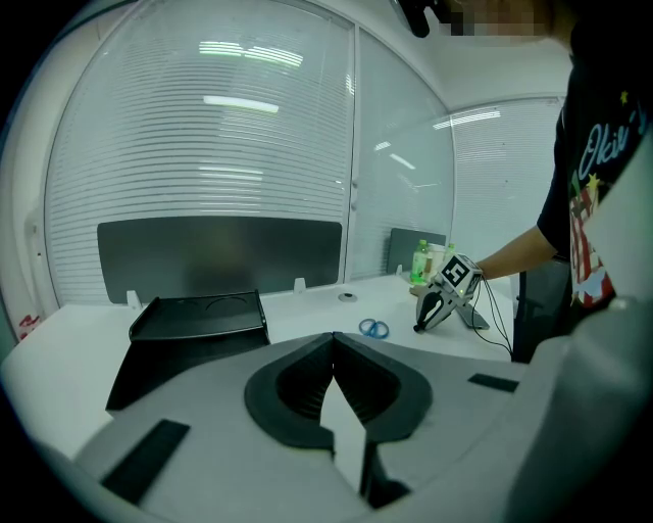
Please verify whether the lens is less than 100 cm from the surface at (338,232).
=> Yes.
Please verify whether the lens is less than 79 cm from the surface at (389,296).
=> Yes.
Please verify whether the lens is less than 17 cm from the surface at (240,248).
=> No.
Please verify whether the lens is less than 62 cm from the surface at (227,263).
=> Yes.
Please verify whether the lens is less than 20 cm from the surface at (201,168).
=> No.
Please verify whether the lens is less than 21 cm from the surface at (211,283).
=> No.
